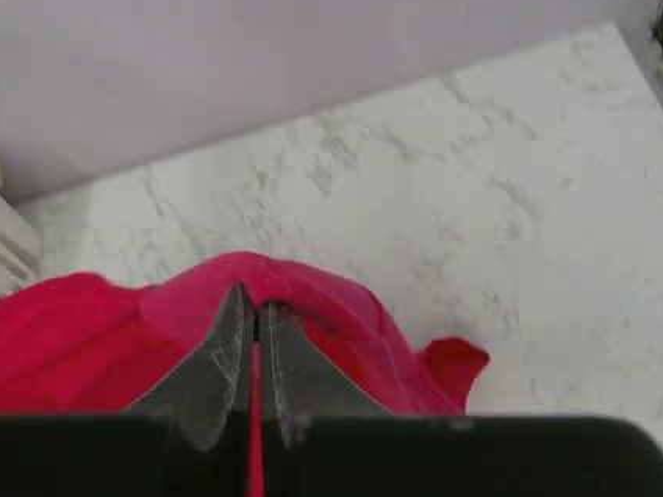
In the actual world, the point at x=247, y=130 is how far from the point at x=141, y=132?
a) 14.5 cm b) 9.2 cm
a
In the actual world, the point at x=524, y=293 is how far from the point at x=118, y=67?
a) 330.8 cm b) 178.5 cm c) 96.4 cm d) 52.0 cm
d
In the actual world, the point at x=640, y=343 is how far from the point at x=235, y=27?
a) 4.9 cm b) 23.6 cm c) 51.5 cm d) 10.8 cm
c
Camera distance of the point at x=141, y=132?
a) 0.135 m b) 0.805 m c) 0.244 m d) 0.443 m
b
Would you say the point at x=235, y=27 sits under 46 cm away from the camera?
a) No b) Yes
a
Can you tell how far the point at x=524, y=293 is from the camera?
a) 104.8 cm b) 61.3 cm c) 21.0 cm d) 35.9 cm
b
